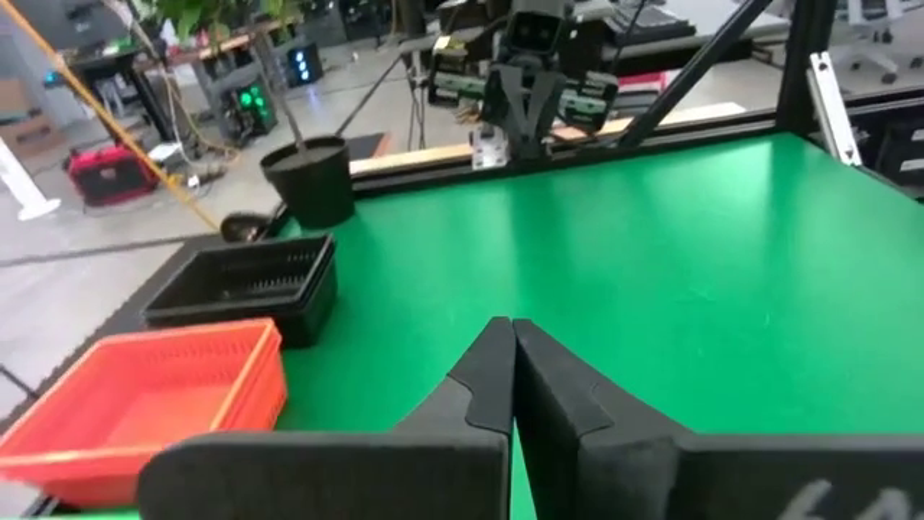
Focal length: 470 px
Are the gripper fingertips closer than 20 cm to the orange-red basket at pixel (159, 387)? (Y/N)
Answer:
N.
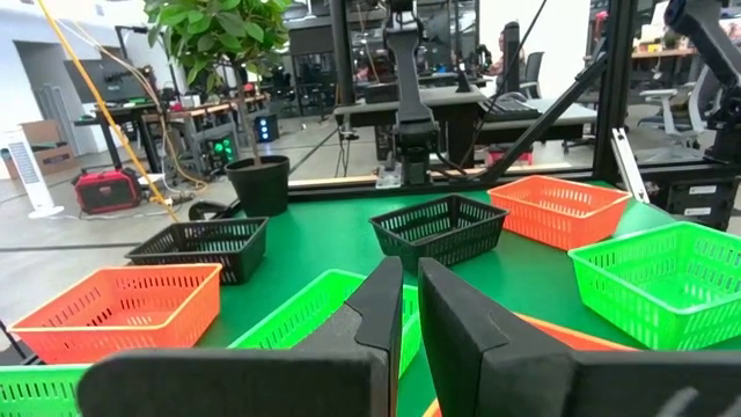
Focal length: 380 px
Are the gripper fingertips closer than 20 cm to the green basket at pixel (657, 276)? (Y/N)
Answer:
N.
